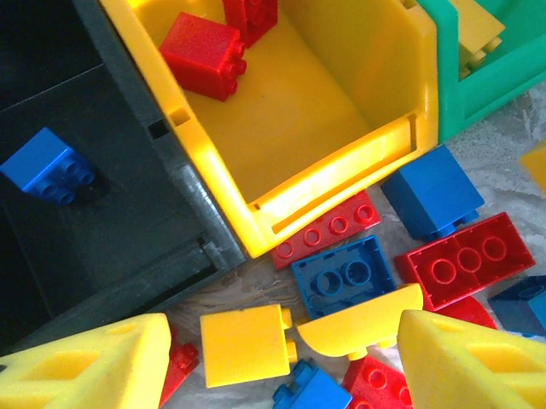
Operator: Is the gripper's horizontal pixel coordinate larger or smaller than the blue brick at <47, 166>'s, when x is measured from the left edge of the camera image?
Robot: larger
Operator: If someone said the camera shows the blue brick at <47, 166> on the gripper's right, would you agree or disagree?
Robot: disagree
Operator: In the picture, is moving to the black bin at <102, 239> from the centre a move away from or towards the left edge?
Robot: towards
